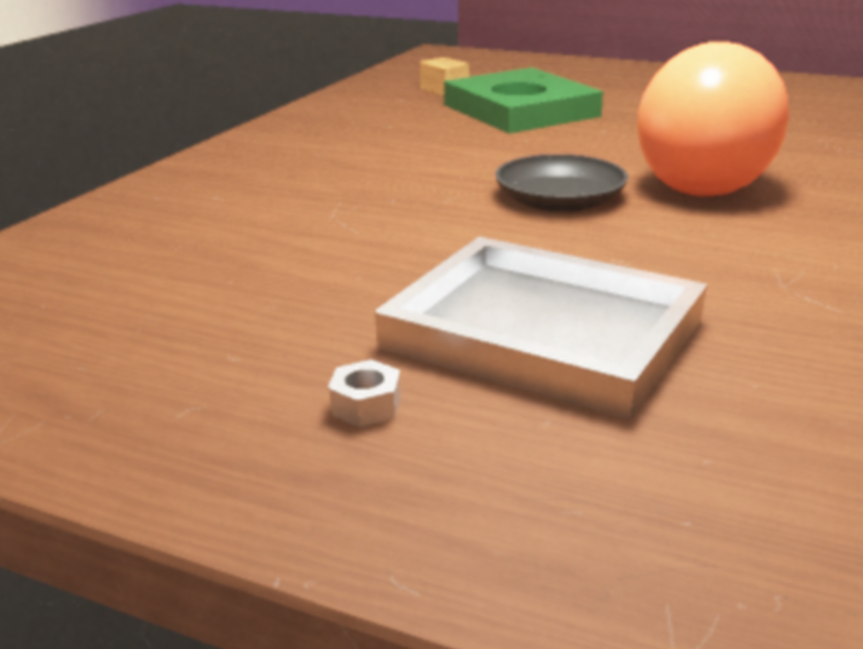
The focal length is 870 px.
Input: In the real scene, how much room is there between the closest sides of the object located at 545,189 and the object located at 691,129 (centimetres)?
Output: 1.0
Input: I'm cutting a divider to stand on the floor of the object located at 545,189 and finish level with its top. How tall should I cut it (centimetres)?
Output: 0.8
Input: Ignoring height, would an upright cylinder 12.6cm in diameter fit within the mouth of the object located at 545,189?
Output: no
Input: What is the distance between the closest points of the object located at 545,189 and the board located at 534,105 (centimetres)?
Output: 7.6
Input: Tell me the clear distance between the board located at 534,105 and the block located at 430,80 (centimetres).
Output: 1.9
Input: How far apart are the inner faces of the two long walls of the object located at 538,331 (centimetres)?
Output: 6.1
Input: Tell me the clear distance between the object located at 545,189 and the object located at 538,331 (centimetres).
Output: 6.1
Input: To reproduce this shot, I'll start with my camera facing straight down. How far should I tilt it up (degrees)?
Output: 62
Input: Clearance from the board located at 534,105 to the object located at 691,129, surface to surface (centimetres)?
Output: 9.9
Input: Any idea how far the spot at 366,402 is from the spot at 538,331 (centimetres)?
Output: 7.1
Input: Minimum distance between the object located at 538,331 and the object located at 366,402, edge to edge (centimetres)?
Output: 2.2
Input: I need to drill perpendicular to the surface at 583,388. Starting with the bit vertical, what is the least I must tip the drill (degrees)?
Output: 90
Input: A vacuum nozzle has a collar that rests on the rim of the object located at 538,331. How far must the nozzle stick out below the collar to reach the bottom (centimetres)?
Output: 0.8
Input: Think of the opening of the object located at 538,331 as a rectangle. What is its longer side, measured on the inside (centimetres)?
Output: 7.8
